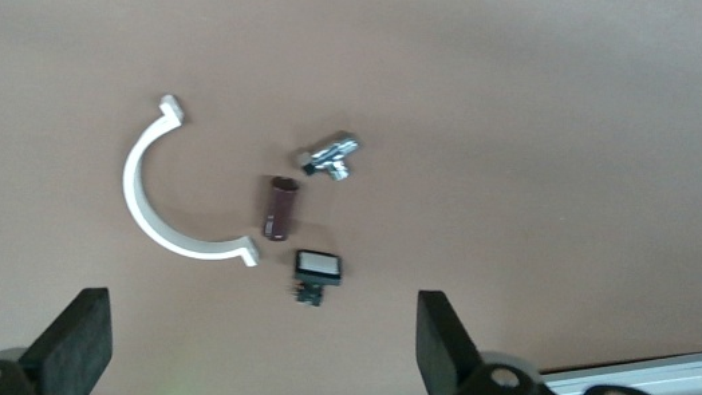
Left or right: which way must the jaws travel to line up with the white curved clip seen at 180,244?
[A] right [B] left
[B] left
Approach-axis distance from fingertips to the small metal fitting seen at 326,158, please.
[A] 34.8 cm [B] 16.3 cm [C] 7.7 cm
[A] 34.8 cm
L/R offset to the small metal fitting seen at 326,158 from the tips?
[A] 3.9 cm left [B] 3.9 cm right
[B] 3.9 cm right
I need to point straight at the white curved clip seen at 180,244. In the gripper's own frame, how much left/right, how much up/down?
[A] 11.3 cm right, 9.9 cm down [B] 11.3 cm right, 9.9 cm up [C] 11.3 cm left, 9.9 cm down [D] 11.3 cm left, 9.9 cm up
[C] 11.3 cm left, 9.9 cm down
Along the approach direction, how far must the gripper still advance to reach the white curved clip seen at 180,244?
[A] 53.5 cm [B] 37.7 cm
[B] 37.7 cm
